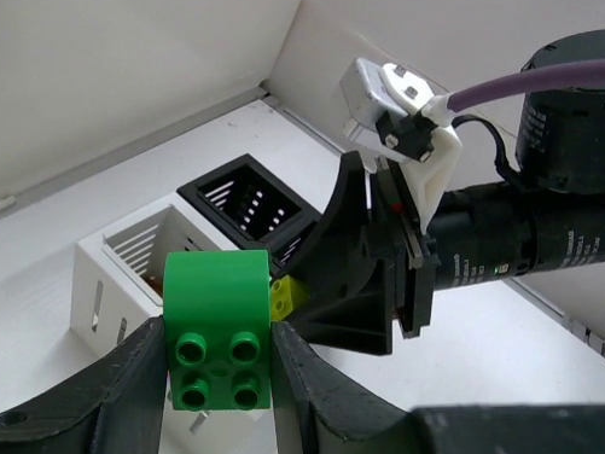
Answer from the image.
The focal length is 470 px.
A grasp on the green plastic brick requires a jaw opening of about 30 millimetres.
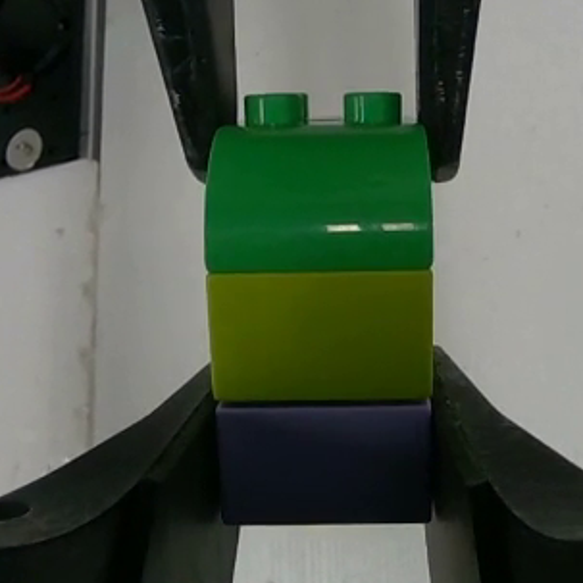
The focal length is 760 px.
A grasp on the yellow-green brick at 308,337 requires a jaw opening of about 19 millimetres.
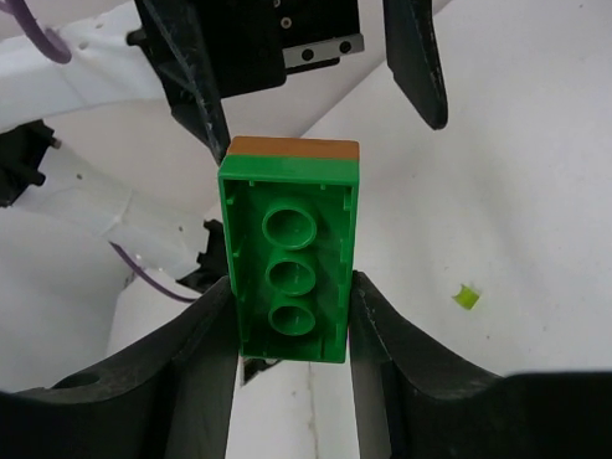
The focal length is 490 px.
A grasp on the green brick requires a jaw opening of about 31 millimetres.
